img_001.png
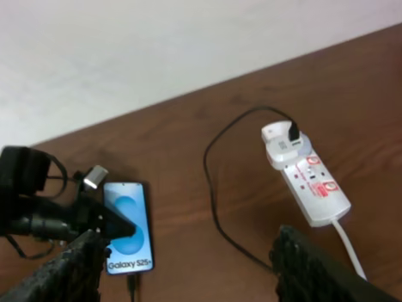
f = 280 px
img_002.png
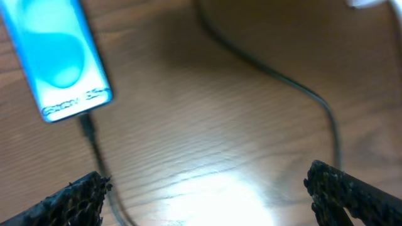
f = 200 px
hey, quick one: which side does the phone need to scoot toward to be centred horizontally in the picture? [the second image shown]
right

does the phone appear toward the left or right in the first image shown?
left

